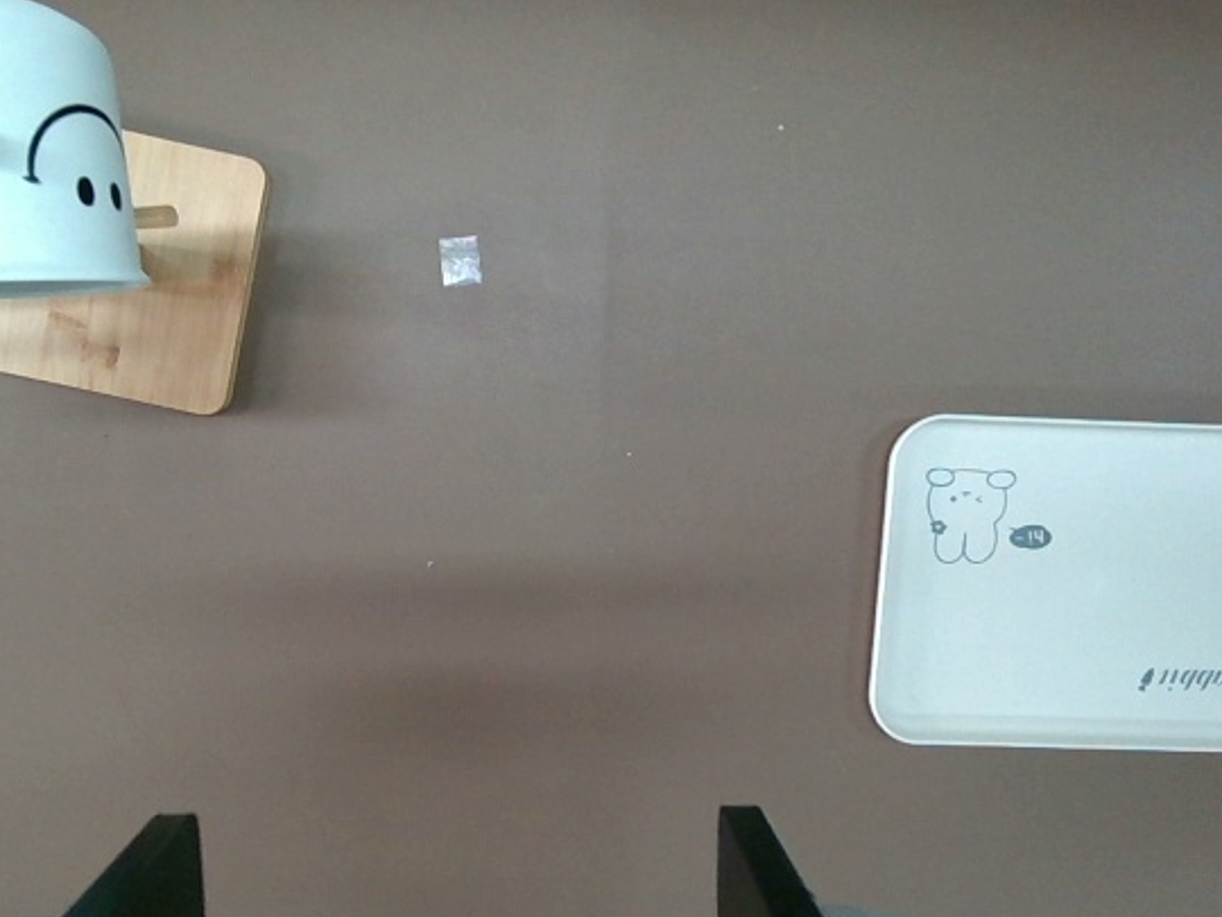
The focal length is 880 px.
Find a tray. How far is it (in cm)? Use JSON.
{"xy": [1060, 592], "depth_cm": 57.9}
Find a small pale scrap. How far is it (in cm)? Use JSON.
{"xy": [460, 250], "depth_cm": 55.0}
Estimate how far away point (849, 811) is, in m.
0.60
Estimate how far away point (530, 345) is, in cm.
55.8
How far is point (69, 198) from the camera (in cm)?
28.3
